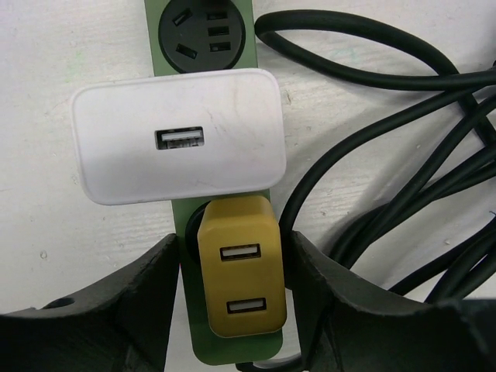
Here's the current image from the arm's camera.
Q1. With pixel columns counted from the left edge, is the centre column minus the green power strip's column positive or negative?
A1. positive

Q2. Turning the image 90 degrees counterclockwise, in which half would the green power strip land, top or bottom?
A2. bottom

